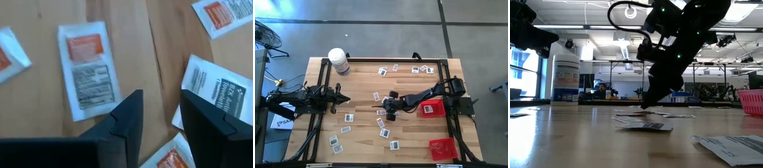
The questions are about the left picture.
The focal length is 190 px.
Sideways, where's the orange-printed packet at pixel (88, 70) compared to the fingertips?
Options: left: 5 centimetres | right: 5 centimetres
left: 5 centimetres
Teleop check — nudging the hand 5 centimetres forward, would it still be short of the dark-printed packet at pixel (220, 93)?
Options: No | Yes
No
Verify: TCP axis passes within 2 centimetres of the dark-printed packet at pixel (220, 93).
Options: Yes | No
No
